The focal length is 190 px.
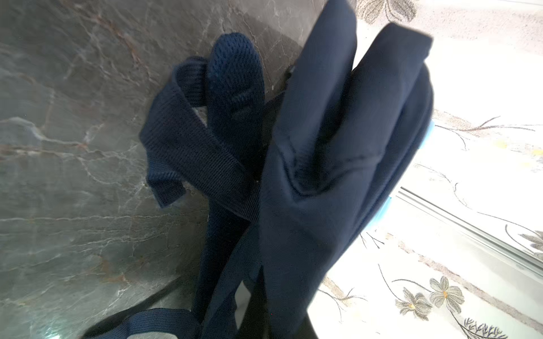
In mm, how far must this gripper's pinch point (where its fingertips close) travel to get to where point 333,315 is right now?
798

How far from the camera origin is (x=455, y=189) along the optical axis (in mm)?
588

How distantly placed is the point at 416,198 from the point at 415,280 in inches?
10.96

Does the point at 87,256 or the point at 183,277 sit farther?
the point at 183,277

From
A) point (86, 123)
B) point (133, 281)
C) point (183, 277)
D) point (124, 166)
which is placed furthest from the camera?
point (183, 277)

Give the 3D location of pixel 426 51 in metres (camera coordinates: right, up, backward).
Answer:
(0.049, 0.035, -0.061)

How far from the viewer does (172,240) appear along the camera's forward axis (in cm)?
18.4

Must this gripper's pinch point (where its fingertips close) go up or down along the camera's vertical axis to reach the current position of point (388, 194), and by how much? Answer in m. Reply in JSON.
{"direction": "up", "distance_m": 0.041}

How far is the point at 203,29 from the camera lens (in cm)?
11.5

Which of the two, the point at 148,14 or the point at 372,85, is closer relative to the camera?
the point at 372,85

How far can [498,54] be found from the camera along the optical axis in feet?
0.94

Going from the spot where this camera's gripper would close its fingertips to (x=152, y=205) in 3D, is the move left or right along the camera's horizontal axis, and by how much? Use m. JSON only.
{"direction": "left", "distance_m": 0.093}

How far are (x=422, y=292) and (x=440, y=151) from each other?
484mm

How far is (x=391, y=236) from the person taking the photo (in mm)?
736

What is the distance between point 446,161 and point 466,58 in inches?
11.93

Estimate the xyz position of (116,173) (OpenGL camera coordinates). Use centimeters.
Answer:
(-9.4, -0.3, -11.3)

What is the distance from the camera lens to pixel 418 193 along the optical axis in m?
0.73

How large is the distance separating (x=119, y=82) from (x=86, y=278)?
0.13 meters

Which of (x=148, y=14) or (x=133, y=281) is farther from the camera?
(x=133, y=281)

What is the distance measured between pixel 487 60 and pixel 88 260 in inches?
21.15

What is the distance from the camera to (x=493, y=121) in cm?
36.6

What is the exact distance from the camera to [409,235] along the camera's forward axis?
0.72 m

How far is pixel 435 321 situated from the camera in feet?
2.08

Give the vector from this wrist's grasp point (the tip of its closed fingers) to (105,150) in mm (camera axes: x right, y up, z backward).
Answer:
(-92, 59, -7)

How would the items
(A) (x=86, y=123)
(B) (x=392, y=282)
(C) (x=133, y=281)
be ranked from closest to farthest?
1. (A) (x=86, y=123)
2. (C) (x=133, y=281)
3. (B) (x=392, y=282)

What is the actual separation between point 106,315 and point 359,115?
23.9 cm

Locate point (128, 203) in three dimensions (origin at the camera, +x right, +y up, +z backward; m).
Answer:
(-0.098, -0.023, -0.128)
